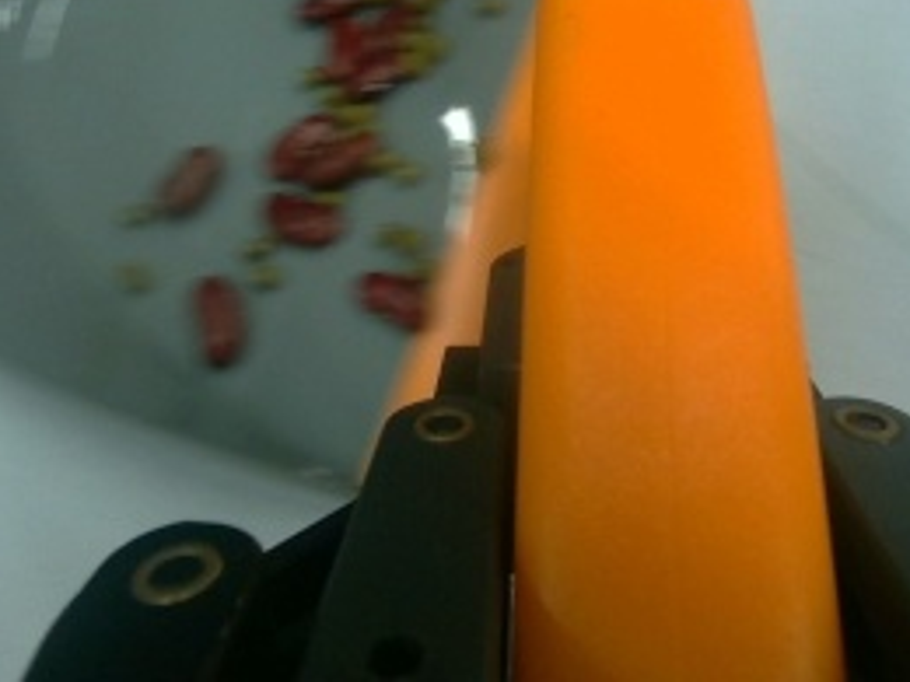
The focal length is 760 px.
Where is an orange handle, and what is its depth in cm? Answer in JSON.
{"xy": [673, 547], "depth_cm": 6.2}
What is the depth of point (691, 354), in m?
0.070
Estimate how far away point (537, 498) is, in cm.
6.6
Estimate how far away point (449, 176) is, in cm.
14.8
